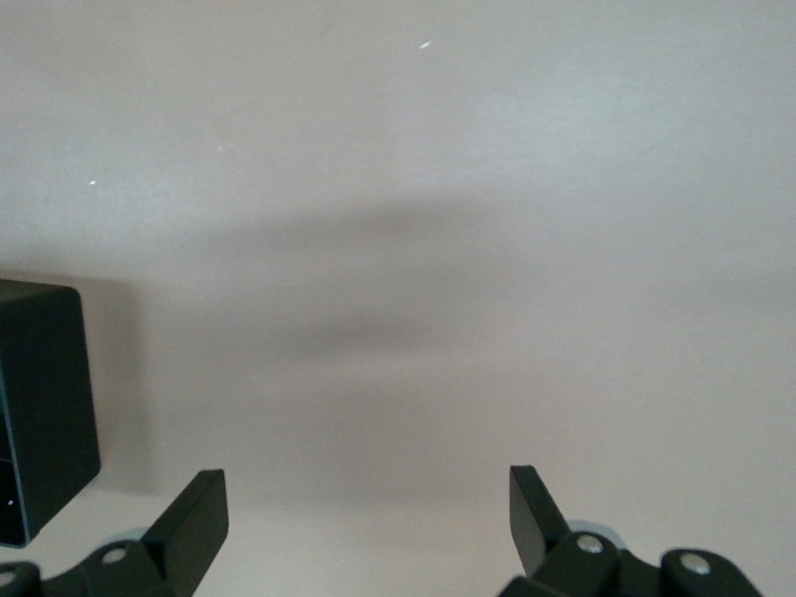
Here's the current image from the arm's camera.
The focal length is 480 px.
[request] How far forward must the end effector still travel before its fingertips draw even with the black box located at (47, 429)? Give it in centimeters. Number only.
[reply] 28.7
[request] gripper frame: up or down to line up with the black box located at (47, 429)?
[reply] down
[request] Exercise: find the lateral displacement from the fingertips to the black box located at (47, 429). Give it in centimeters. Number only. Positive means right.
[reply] -32.6
